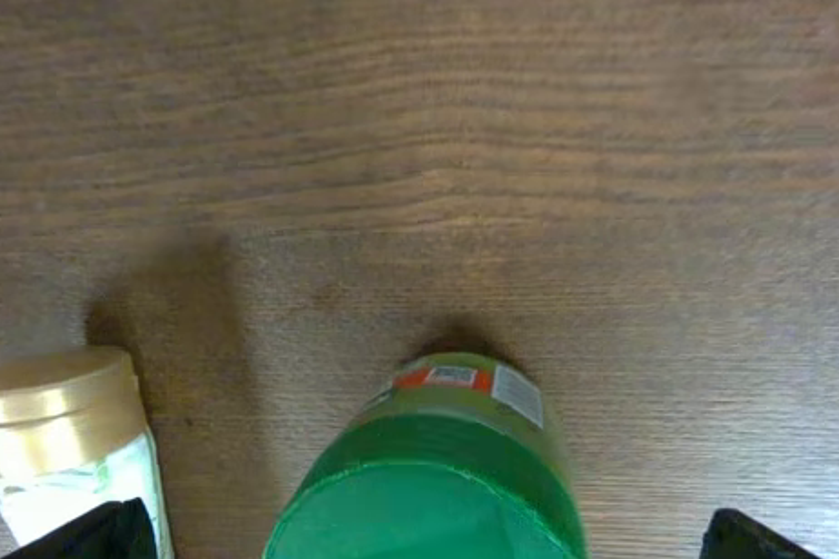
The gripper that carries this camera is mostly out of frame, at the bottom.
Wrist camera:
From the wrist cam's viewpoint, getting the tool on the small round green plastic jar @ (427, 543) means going down.
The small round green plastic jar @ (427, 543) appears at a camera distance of 0.111 metres.
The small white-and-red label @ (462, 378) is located 0.065 metres from the end effector's fingertips.
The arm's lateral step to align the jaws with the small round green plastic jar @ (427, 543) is 0.003 metres right.
